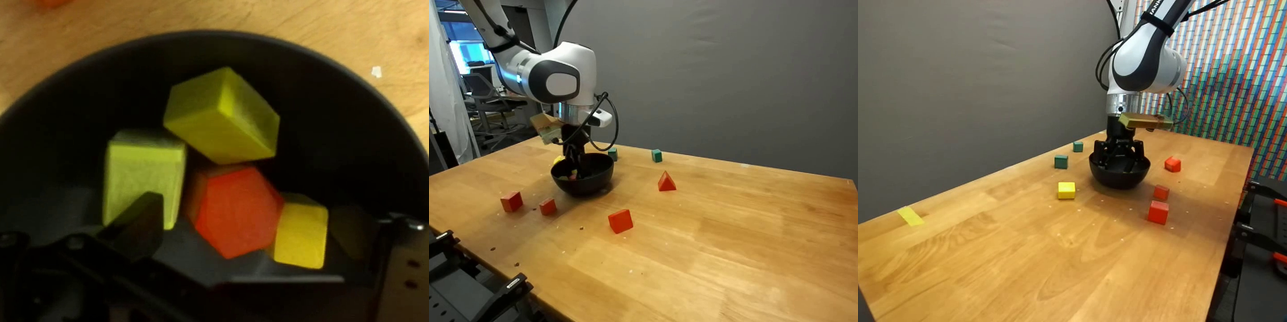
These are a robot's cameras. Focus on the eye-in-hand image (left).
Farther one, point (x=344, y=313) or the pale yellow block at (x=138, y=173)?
pale yellow block at (x=138, y=173)

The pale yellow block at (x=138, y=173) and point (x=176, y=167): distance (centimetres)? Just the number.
1.4

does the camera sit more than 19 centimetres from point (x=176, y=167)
no

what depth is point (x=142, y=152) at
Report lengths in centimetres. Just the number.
13.6

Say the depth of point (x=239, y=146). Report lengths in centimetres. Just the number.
14.1

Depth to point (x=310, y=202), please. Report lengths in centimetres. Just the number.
15.1

